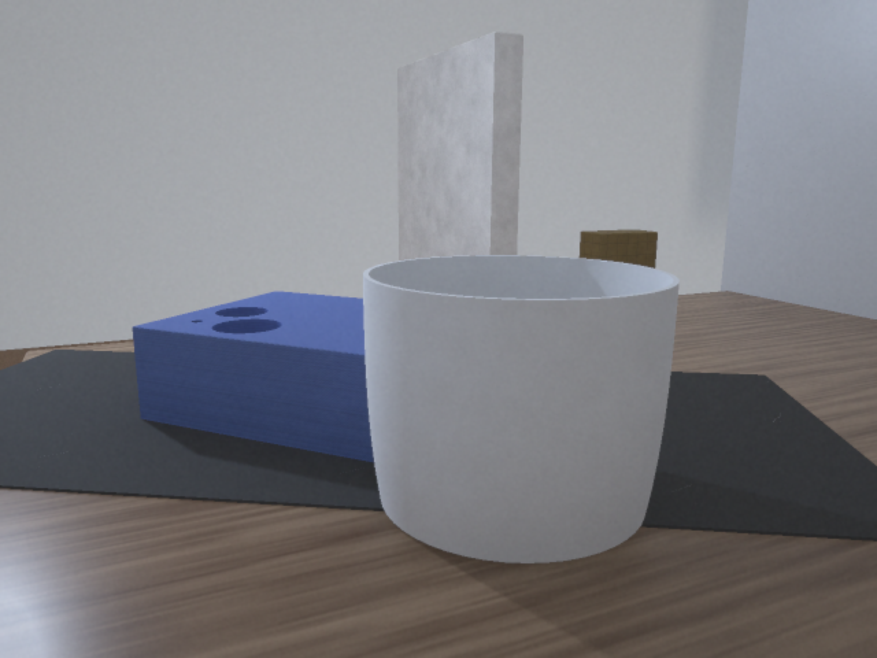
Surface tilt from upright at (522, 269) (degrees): 0
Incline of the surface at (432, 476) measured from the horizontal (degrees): 86
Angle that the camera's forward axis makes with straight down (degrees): 77
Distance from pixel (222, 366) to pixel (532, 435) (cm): 21.0
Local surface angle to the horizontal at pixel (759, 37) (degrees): 90
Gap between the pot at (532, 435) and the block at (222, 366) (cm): 0.6
